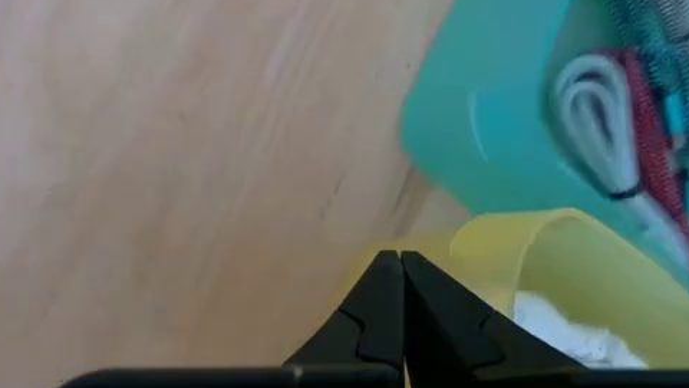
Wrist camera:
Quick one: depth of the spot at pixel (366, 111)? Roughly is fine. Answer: Approximately 6 in.
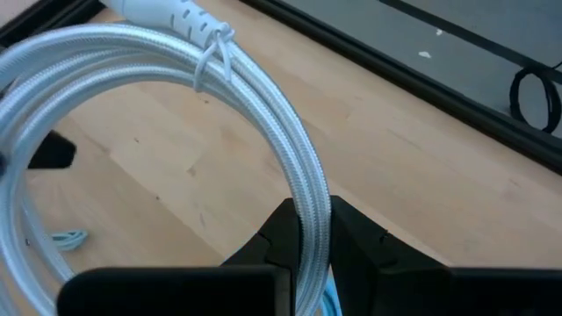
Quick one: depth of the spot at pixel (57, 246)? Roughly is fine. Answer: Approximately 12 in.
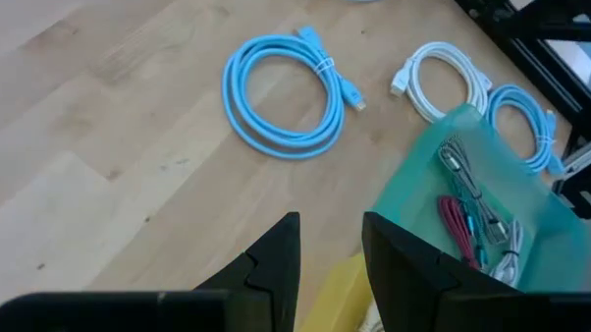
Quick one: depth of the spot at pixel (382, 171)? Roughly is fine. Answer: Approximately 15 in.
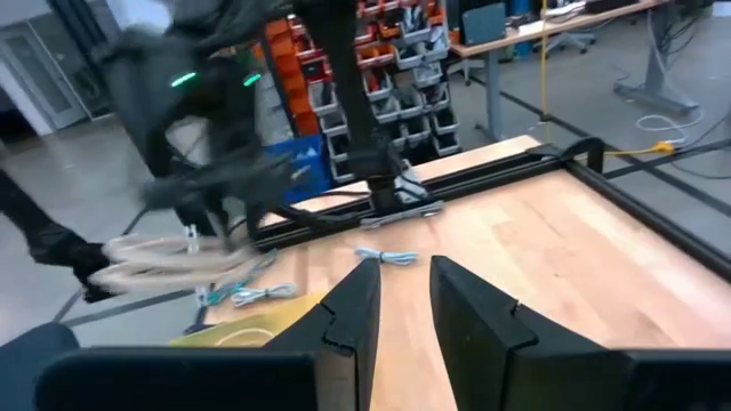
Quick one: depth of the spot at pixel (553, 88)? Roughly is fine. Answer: Approximately 136 in.
